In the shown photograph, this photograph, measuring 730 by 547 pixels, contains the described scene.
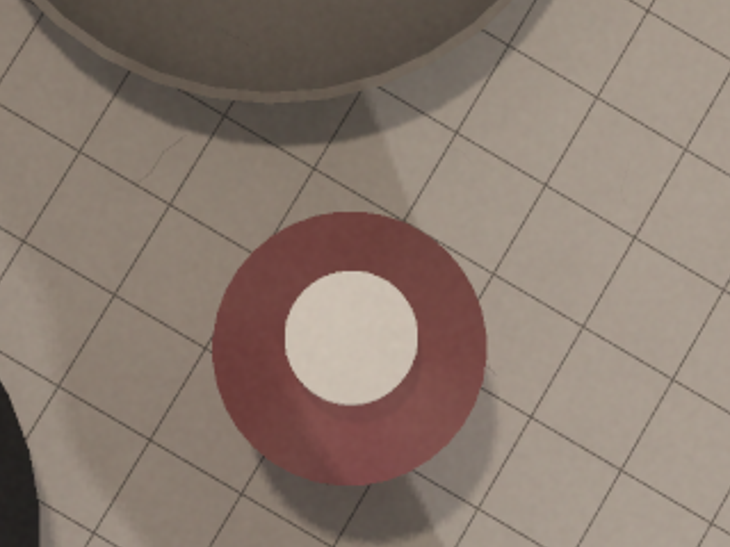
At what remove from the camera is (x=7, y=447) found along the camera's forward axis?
2.195ft

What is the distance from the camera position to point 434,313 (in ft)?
1.973

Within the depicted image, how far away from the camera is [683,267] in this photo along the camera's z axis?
734 millimetres

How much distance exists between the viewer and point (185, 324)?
73.1 cm

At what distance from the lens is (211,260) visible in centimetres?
73.3
